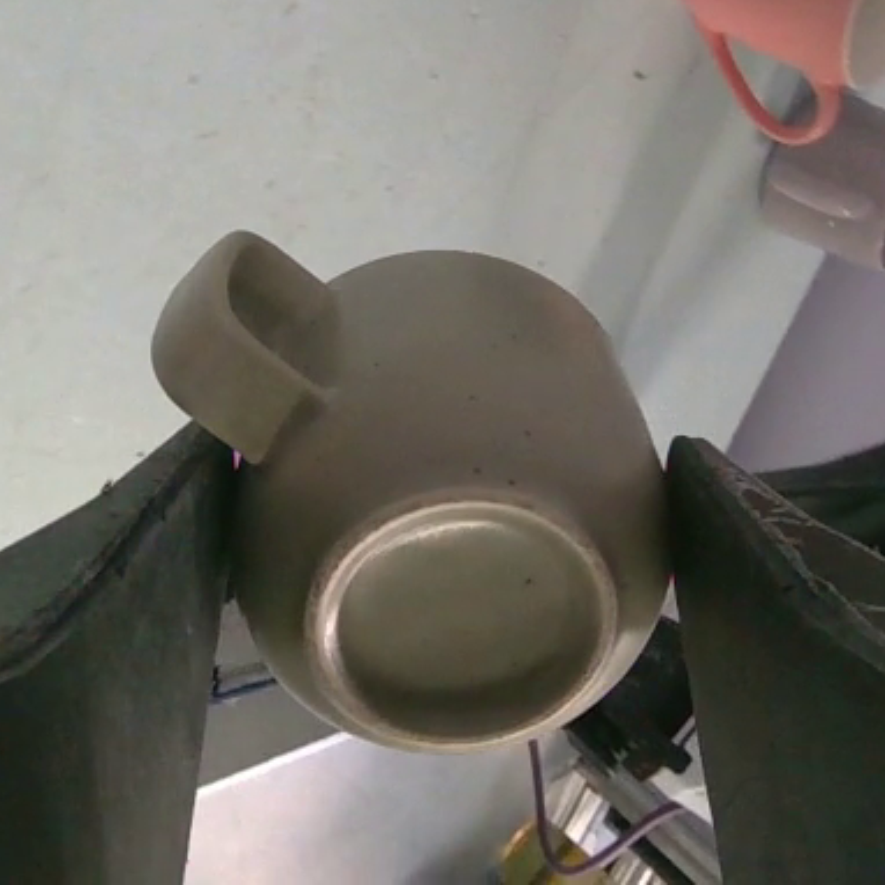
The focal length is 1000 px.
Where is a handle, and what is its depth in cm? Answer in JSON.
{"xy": [244, 339], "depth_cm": 12.4}
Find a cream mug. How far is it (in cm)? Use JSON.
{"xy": [448, 566], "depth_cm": 11.9}
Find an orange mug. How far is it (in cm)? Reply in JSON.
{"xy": [823, 3], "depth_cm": 40.4}
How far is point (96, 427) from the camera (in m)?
0.35
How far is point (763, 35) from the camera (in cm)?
44.1
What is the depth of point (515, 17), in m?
0.41
